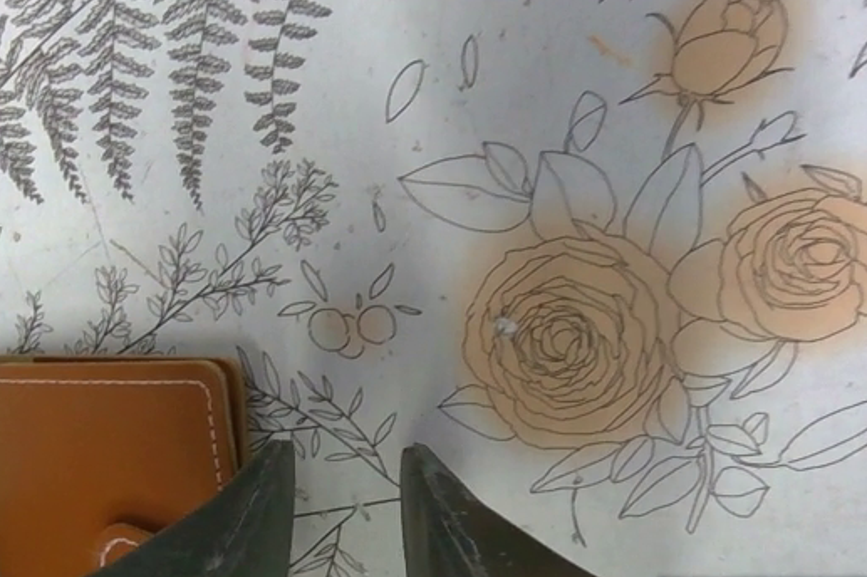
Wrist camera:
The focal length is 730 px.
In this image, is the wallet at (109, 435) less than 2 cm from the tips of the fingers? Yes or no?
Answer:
no
